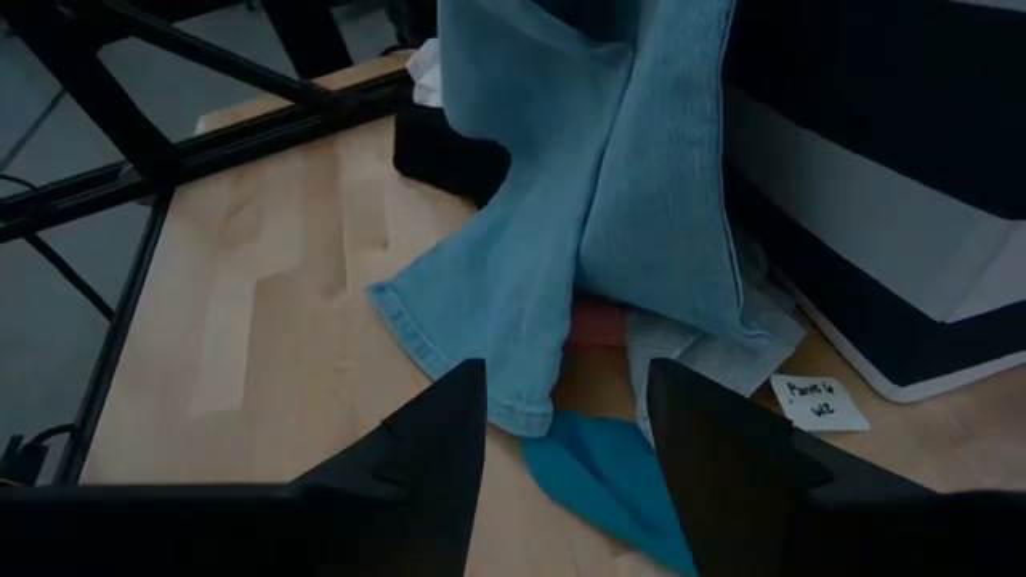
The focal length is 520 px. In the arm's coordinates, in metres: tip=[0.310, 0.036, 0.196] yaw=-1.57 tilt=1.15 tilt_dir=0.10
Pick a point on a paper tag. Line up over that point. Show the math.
Paper tag: pixel (818, 399)
Where the gripper would land: below the image
Offset right in the image ≈ 0.128 m
Offset up in the image ≈ 0.107 m
Image right, in the arm's axes = (cos(yaw), sin(yaw)) = (cos(-1.57), sin(-1.57)) = (0.001, -1.000)
Image up, in the arm's axes = (-sin(yaw), cos(yaw)) = (1.000, 0.001)
Move = offset right × image right + offset up × image up = 0.128 × (0.001, -1.000) + 0.107 × (1.000, 0.001) = (0.107, -0.128) m
Goal = tip + move = (0.310, 0.036) + (0.107, -0.128) = (0.417, -0.092) m
Length of the move = √(0.107² + (-0.128)²) = 0.167 m
Lined up already (within 0.02 m)? 0.167 ≥ 0.02, so no
